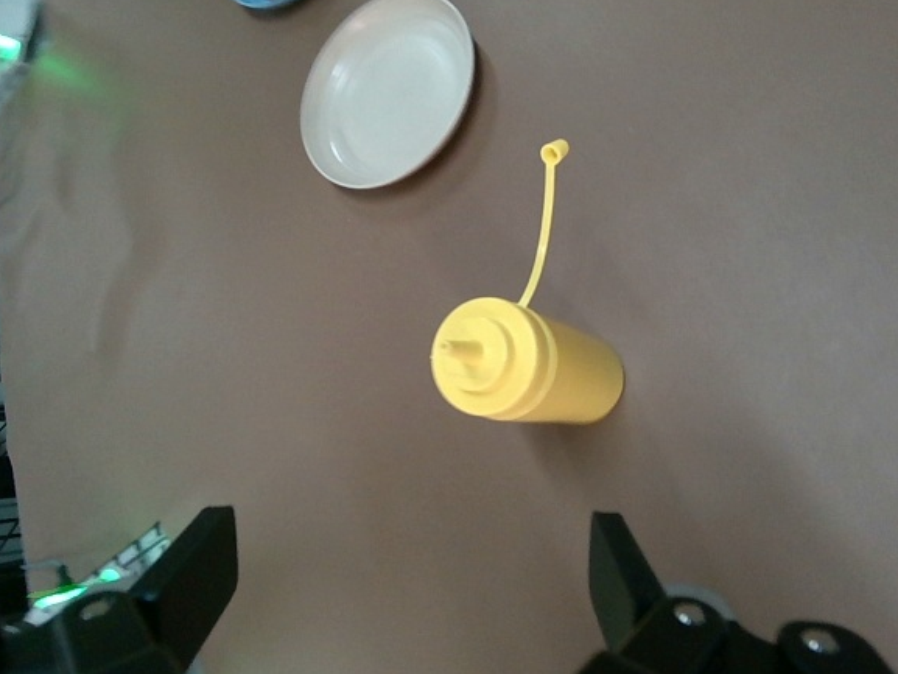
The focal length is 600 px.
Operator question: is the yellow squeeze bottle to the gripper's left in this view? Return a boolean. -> False
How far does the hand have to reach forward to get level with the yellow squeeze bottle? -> 13.3 cm.
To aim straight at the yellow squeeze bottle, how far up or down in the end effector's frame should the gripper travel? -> 1.7 cm up.
